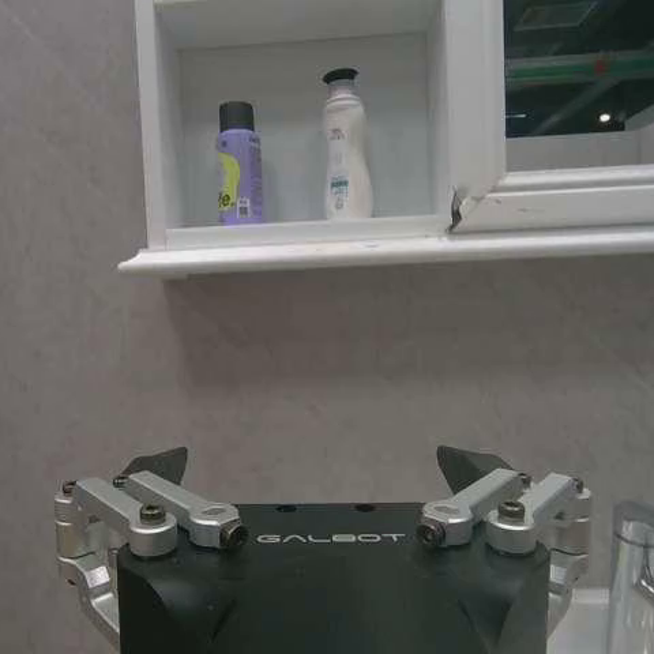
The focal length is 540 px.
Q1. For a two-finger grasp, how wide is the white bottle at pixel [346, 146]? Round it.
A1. My estimate is 4 centimeters.

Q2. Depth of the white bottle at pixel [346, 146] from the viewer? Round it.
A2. 51 centimeters or so.

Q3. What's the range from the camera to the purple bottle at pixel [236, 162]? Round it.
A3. It's 51 centimeters away.

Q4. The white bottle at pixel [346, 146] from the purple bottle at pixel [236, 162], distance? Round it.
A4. That's roughly 11 centimeters.

